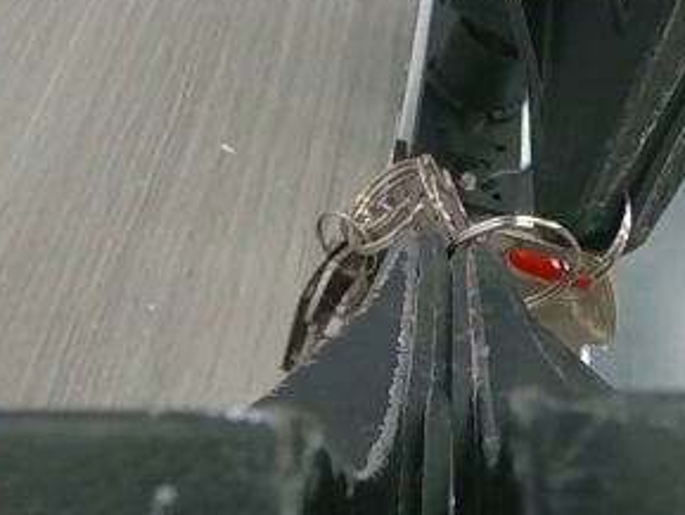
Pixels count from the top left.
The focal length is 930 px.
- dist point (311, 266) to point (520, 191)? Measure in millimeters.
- Roughly 146 millimeters
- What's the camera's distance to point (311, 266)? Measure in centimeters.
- Roughly 51.1 centimeters
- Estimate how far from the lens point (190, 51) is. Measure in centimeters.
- Roughly 57.6 centimeters
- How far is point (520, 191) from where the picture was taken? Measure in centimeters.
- Roughly 56.9 centimeters
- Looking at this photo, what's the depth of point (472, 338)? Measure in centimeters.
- Roughly 9.9 centimeters
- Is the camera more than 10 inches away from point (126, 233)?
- Yes
